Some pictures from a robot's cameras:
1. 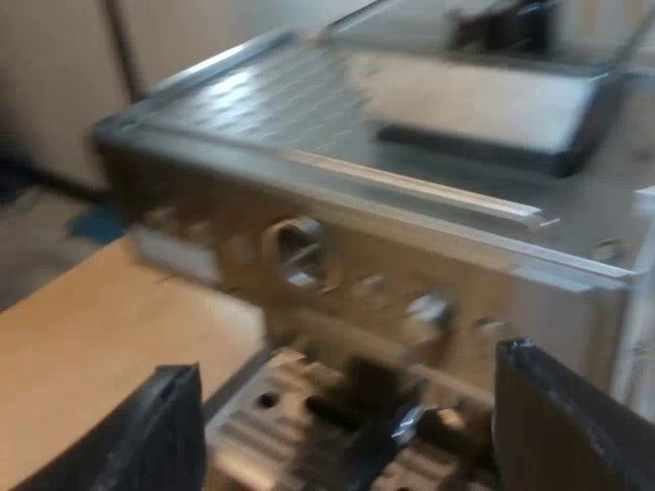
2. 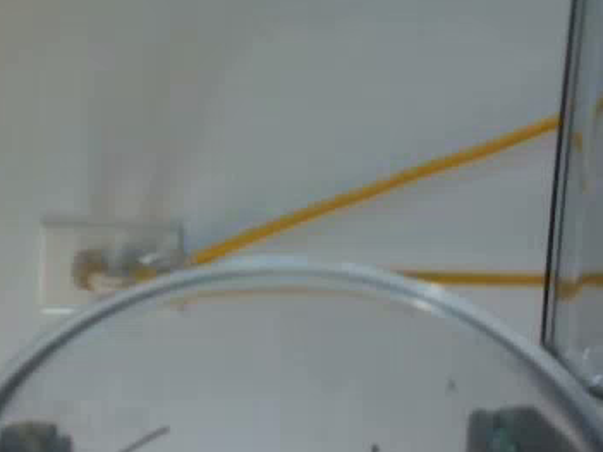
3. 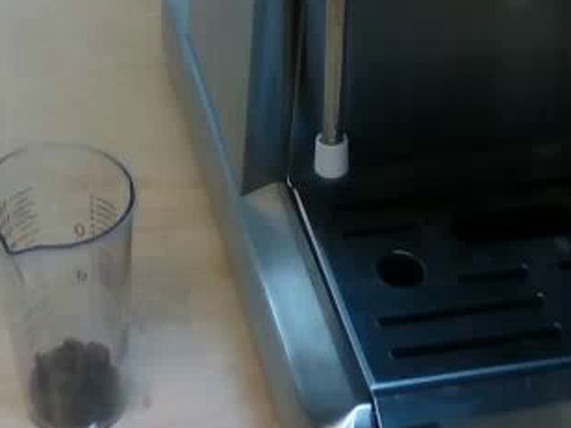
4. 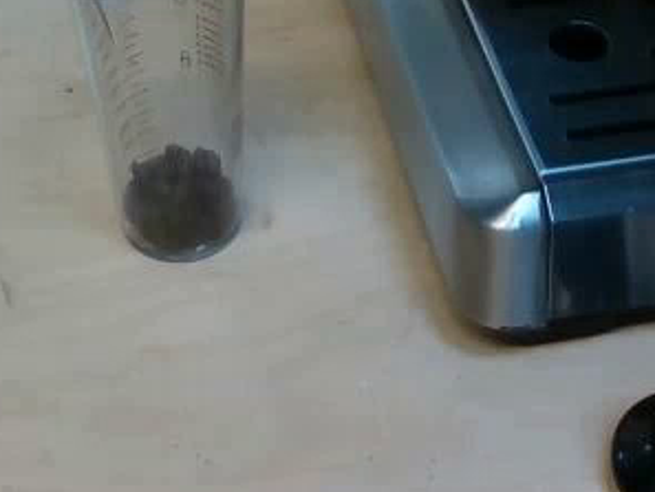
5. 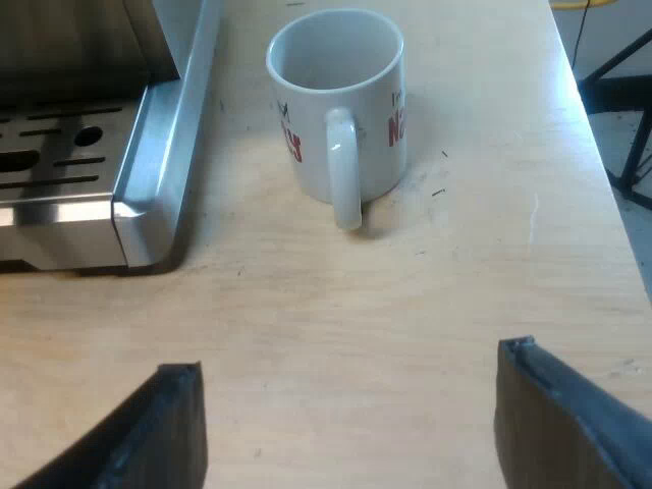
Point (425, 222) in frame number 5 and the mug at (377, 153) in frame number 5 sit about 5.5 cm from each other.
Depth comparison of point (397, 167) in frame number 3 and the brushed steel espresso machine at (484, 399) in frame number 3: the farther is point (397, 167) in frame number 3.
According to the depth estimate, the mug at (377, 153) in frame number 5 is 38.7 cm from the camera.
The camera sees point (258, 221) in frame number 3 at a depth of 45.7 cm.
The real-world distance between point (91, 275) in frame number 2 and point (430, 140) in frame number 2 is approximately 31.2 cm.
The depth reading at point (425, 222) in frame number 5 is 40.2 cm.
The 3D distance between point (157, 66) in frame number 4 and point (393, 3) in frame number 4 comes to 10.6 cm.
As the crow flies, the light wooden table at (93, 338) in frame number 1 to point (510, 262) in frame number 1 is 58.0 cm.
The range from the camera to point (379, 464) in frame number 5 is 31.0 cm.
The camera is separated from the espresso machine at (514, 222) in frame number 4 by 37.9 cm.
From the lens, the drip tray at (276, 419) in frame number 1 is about 52.3 cm away.
